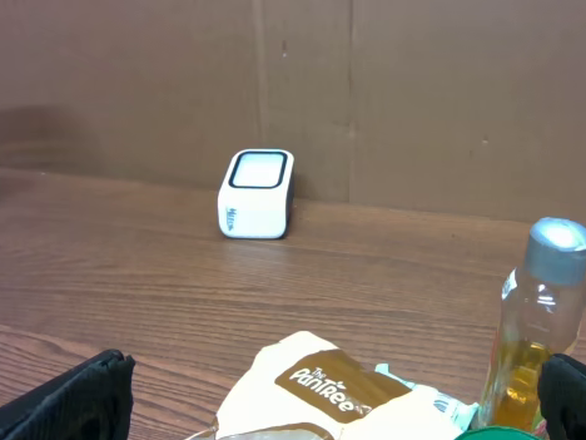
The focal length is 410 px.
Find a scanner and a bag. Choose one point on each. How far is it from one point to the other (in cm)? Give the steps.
Scanner: pixel (257, 194), depth ≈ 52.3 cm
Bag: pixel (323, 389), depth ≈ 24.9 cm
Difference in the image plane ≈ 17.1 cm
Depth difference = 52.3 - 24.9 = 27.4 cm
Straight-line distance = sqrt(difference in the image plane^2 + depth difference^2) = sqrt(17.1^2 + 27.4^2) = 32.3 cm
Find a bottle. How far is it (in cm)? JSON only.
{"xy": [535, 329], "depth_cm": 21.2}
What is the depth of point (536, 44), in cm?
50.1
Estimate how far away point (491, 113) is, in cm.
54.9
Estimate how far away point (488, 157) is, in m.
0.57
